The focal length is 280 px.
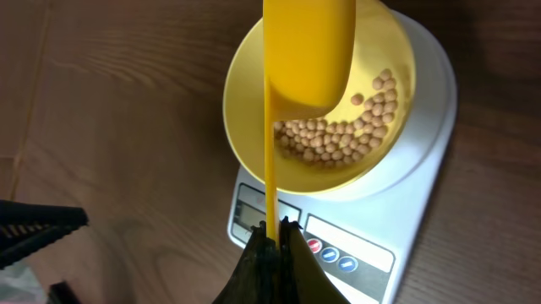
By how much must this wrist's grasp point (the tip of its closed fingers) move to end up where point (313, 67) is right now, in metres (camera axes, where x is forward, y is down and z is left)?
(0.012, -0.067, -0.018)

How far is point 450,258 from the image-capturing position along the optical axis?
180 mm

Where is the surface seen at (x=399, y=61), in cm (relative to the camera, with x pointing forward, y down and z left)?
(15.2, -5.0, -7.3)

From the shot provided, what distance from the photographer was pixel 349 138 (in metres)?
0.18

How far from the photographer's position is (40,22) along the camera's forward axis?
25.64 inches

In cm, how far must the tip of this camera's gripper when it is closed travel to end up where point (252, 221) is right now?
15.8

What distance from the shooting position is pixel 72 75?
0.55 metres

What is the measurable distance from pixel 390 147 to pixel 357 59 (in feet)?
0.26

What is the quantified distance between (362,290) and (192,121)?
25.2 cm

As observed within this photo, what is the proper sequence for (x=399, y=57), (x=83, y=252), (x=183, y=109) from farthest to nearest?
(x=83, y=252), (x=183, y=109), (x=399, y=57)

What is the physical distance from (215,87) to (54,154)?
0.47m

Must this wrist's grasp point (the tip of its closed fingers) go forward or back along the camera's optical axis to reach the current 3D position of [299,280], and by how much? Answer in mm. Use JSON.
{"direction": "back", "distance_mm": 34}

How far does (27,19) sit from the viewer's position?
63.4cm

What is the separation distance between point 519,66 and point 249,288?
0.21m

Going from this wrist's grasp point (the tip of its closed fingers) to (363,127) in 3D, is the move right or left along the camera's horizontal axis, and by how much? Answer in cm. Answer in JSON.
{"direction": "right", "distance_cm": 6.2}

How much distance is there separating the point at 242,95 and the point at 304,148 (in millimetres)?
59

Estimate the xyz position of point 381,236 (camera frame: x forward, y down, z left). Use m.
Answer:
(0.185, 0.058, -0.077)

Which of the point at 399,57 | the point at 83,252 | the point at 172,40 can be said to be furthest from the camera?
the point at 83,252

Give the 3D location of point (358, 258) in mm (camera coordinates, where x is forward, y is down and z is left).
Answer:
(193, 77, -64)

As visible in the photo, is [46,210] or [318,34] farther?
[46,210]

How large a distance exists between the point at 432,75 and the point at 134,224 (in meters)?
0.39

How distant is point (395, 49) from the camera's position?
0.15 meters

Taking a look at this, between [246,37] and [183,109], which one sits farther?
[183,109]

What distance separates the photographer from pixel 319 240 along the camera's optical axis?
21.1cm

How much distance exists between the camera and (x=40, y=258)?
1.865ft

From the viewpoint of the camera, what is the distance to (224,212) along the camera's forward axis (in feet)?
0.97
